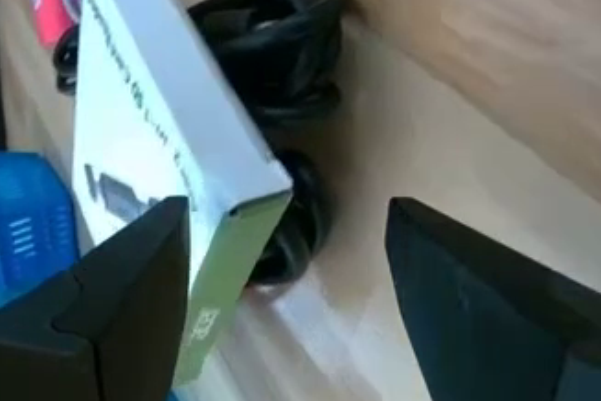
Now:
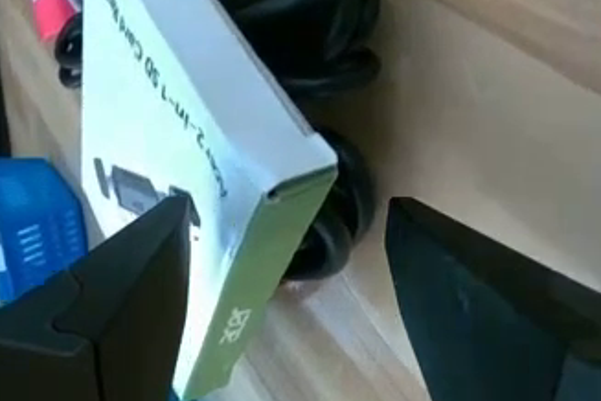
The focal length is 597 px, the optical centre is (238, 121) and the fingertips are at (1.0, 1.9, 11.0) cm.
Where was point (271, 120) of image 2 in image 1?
[236, 146]
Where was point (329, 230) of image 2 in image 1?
[289, 242]
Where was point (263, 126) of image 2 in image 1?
[229, 151]
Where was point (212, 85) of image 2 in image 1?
[187, 113]
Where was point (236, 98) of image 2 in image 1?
[207, 125]
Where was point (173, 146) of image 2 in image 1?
[154, 161]
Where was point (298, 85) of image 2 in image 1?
[267, 113]
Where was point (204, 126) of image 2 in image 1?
[179, 147]
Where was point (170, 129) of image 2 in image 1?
[151, 146]
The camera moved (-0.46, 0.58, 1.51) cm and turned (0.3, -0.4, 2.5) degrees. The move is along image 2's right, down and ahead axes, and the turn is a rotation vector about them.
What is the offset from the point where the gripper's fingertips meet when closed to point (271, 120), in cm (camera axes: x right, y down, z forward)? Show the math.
Match in image 1: (236, 146)
Lens distortion: small
With the camera's turn undone = (236, 146) rotated by (-0.3, 0.4, -2.5) degrees = (241, 149)
Parallax in x = 241 - 271 = -30 px
Pixels from centre = 241 - 238 = 3 px
Depth = (focal length × move right - pixels from centre × move ahead) / parallax = (597 × (-0.46) - 3 × 1.51) / (-30) = (-274.62 - 4.53) / (-30) = -279.15 / (-30) = 9.3 cm
Right of the camera = (x - centre x) × depth / focal length = (271 - 238) × 9.3 / 597 = 0.5 cm
Down from the camera = (y - centre y) × depth / focal length = (120 - 121) × 9.3 / 597 = 0.0 cm
From the fingertips = (right, down, depth) - fingertips = (0.5, 0.0, 9.3) - (1.0, 1.9, 11.0) = (-0.5, -1.9, -1.7) cm
If I closed now, would that point be between the fingertips? no
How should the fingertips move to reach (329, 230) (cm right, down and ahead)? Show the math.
Match in image 1: (289, 242)
Lens distortion: small
With the camera's turn undone = (289, 242) rotated by (-0.3, 0.4, -2.5) degrees = (299, 243)
Parallax in x = 299 - 329 = -30 px
Pixels from centre = 299 - 238 = 61 px
Depth = (focal length × move right - pixels from centre × move ahead) / parallax = (597 × (-0.46) - 61 × 1.51) / (-30) = (-274.62 - 92.11) / (-30) = -366.73 / (-30) = 12.2 cm
Right of the camera = (x - centre x) × depth / focal length = (329 - 238) × 12.2 / 597 = 1.9 cm
Down from the camera = (y - centre y) × depth / focal length = (230 - 121) × 12.2 / 597 = 2.2 cm
From the fingertips = (right, down, depth) - fingertips = (1.9, 2.2, 12.2) - (1.0, 1.9, 11.0) = (0.9, 0.3, 1.2) cm
If I closed now, would that point be between the fingertips? maybe
